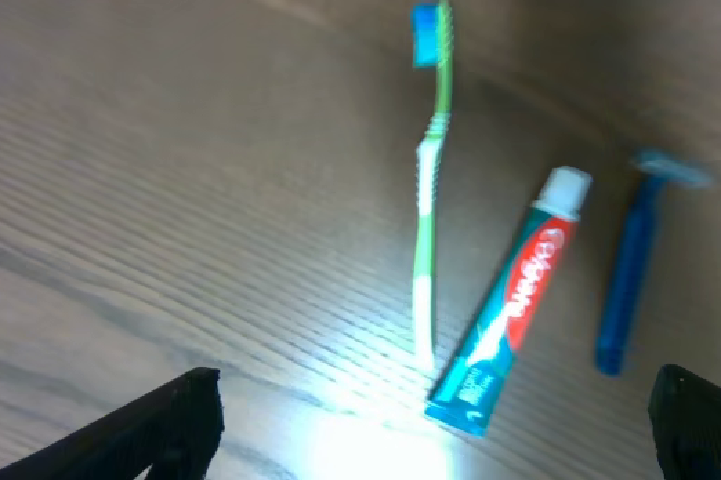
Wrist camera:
* **the green toothbrush forward distance from tips along the gripper's pointing direction:** 18.0 cm
* **the toothpaste tube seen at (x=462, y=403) forward distance from tips along the gripper's pointing direction:** 9.8 cm
* **end effector lateral offset to the toothpaste tube:** Right: 1.9 cm
